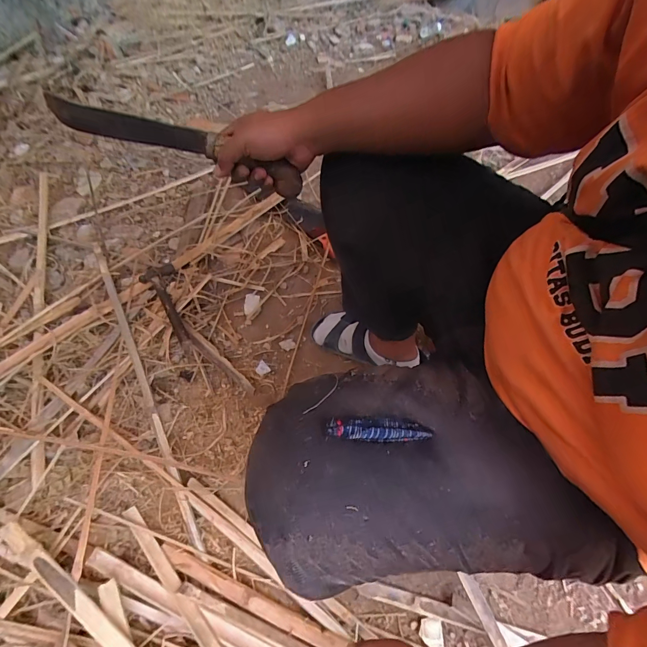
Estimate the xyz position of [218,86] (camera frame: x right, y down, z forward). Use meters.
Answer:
(-0.413, -0.931, 1.419)

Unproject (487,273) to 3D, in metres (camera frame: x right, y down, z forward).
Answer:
(0.245, -0.075, 0.537)

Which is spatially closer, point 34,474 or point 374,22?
point 34,474

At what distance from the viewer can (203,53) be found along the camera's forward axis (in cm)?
156.2

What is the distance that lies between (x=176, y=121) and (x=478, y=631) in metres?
1.592

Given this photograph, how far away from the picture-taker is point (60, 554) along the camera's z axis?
1.877 feet

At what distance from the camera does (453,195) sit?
46.1 centimetres

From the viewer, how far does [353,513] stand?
0.257 metres

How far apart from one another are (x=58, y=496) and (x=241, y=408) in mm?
338

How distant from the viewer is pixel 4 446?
64.0 centimetres

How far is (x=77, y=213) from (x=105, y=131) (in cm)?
61.7

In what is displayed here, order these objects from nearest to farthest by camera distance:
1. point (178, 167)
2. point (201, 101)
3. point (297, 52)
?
point (178, 167) → point (201, 101) → point (297, 52)

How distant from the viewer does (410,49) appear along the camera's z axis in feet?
5.130

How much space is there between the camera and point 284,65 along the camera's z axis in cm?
152.4

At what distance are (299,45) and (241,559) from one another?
6.096 ft

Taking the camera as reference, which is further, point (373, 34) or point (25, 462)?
point (373, 34)

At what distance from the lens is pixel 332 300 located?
0.861 meters

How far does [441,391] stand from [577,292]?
13.3cm

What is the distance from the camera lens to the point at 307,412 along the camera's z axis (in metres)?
0.289

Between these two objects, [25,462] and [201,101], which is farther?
[201,101]

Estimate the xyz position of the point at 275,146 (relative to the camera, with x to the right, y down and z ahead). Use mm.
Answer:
(-56, -205, 417)

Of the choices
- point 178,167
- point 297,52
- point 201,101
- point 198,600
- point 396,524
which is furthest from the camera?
point 297,52

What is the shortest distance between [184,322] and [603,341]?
0.727 m
